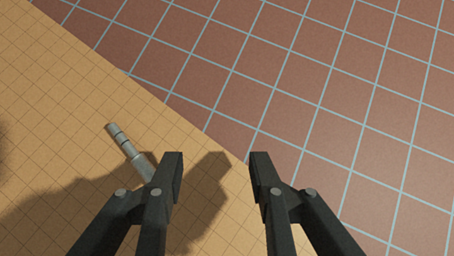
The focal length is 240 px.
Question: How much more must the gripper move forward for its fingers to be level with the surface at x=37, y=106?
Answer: 5 cm

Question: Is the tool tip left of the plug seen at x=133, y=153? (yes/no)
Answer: no

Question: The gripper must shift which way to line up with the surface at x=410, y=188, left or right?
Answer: right

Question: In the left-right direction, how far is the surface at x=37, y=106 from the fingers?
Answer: 13 cm left

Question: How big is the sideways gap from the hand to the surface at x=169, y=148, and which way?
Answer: 3 cm left

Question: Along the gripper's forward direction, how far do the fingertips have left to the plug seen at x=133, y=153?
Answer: 2 cm

